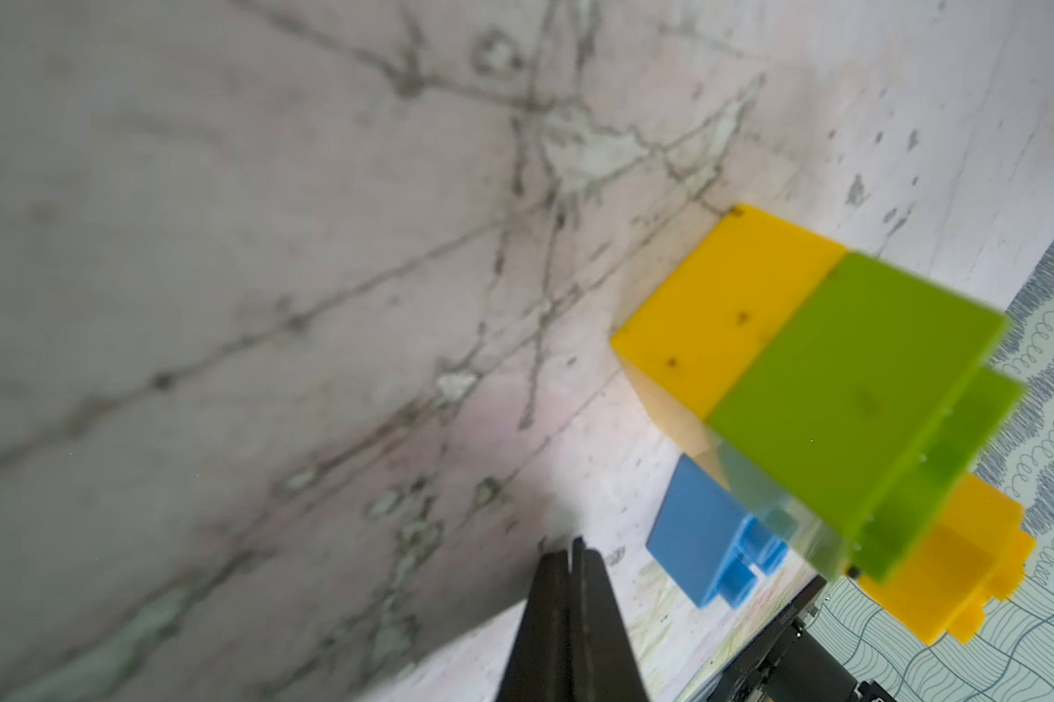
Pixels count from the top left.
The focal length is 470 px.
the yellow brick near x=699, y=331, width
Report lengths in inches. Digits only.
0.7

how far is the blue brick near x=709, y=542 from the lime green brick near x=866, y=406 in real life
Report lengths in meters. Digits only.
0.068

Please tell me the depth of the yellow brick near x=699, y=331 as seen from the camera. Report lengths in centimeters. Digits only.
6.8

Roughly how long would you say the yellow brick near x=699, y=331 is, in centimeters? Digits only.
3.1

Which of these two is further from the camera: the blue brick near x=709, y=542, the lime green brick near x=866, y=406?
blue brick

